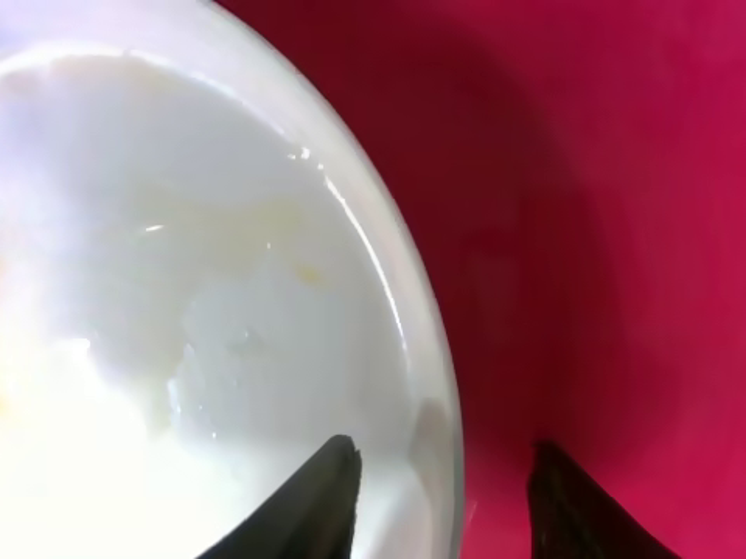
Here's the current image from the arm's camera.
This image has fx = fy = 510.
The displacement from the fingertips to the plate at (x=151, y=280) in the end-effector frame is 6 centimetres left, 2 centimetres up and 3 centimetres forward.
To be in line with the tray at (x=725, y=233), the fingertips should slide 5 centimetres right.
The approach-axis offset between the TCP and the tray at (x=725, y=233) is 2 centimetres.
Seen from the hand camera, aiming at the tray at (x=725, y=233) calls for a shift up.
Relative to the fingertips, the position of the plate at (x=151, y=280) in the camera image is higher.
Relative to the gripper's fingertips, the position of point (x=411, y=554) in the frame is lower.
